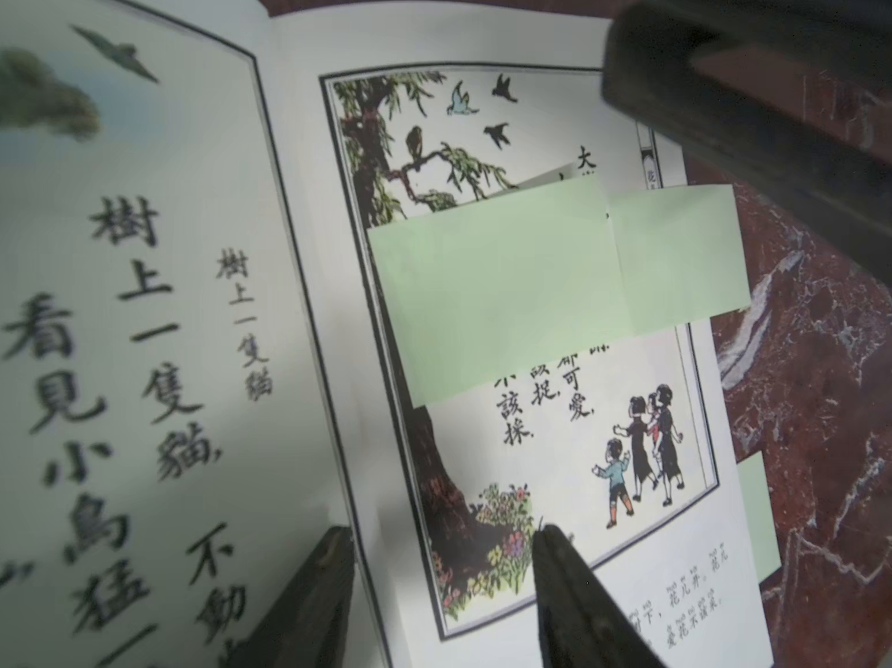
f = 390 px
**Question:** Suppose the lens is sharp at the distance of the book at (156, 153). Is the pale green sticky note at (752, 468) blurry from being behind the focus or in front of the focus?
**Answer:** behind the focus

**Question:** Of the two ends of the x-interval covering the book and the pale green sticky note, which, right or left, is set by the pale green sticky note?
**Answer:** right

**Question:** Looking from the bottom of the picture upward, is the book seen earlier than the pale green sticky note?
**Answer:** no

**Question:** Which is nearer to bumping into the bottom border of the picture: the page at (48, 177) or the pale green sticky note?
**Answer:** the pale green sticky note

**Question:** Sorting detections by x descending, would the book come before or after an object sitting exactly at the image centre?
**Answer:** after

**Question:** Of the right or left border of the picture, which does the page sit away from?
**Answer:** right

